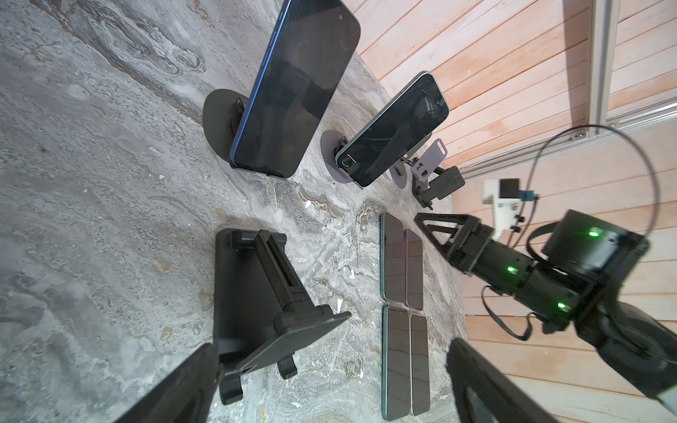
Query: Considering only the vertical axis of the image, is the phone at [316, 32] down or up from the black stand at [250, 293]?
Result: up
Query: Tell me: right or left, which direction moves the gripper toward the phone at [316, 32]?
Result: left
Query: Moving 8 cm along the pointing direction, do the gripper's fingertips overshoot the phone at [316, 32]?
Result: no
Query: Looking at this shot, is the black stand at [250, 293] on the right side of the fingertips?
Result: no
